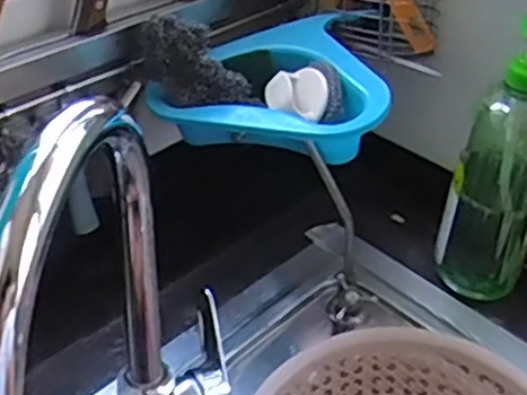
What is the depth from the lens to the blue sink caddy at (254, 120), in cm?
71.7
